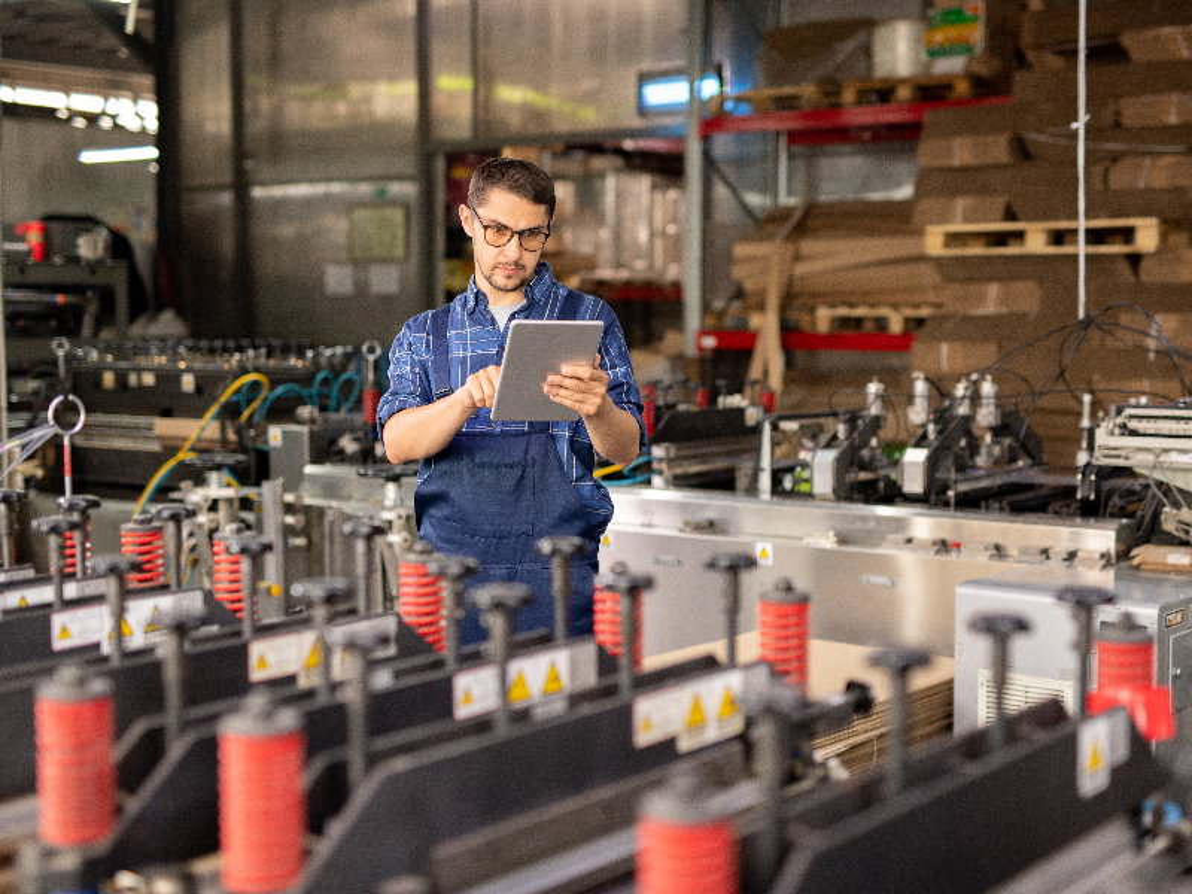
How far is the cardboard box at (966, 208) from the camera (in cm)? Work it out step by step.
Edges: (912, 212), (1009, 206)
True size ≈ 38.2 cm
Apparent size = √((1009 − 912)² + (212 − 206)²) = 97 px
Focal length ≈ 1370 px
Distance = focal length × true size ÷ apparent size = 1370 × 38.2 ÷ 97 = 539.5 cm
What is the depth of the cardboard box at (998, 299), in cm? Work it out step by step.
Edges: (943, 298), (1041, 297)
True size ≈ 38.3 cm
Apparent size = √((1041 − 943)² + (298 − 297)²) = 98 px
Distance = focal length × true size ÷ apparent size = 1370 × 38.3 ÷ 98 = 535.4 cm
